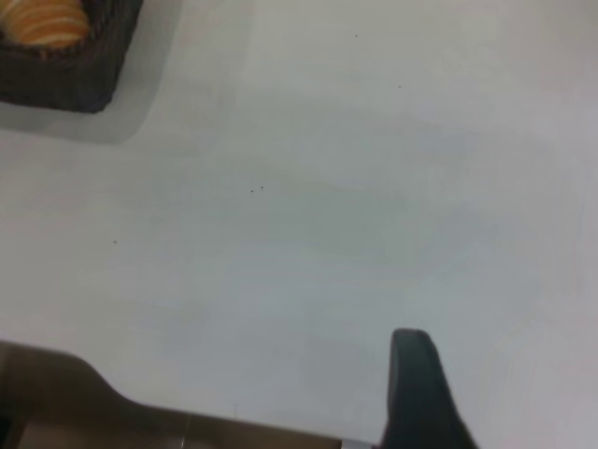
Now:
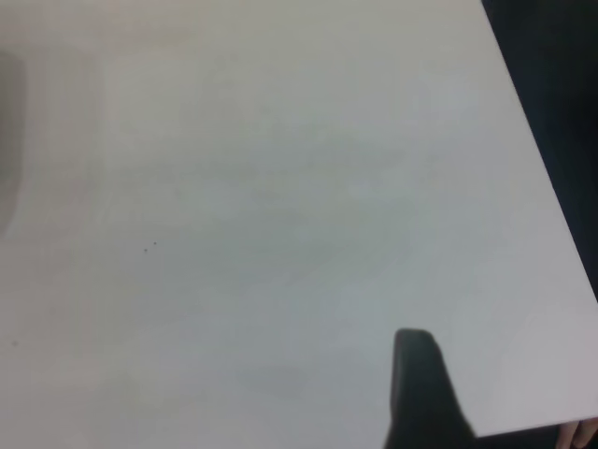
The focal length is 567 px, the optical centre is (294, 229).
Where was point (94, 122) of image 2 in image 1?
[234, 55]
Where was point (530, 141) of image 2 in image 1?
out of view
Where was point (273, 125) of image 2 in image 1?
[404, 103]
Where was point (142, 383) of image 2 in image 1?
[216, 315]
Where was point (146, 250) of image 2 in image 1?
[251, 191]
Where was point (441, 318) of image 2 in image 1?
[524, 343]
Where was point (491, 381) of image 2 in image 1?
[558, 420]
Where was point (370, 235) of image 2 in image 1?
[473, 239]
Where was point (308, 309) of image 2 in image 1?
[391, 293]
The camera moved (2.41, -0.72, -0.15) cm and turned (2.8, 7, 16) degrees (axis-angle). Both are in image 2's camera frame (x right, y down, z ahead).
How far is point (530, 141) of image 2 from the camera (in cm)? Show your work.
Match in image 1: out of view, so can't triangulate
Depth by eye: about 51.5 cm
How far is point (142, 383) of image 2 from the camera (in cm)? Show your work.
Match in image 1: (216, 315)
Lens distortion: small
With the camera's turn undone = (216, 315) rotated by (-2.8, -7, -16) degrees = (175, 374)
Shift in x = 175 - 142 = 33 px
Pixels from centre = 175 - 294 = -119 px
Depth = (focal length * move right - pixels from centre * move ahead) / shift = (567 * 2.41 - (-119) * (-0.15)) / 33 = (1366.47 - 17.85) / 33 = 1348.62 / 33 = 40.9 cm
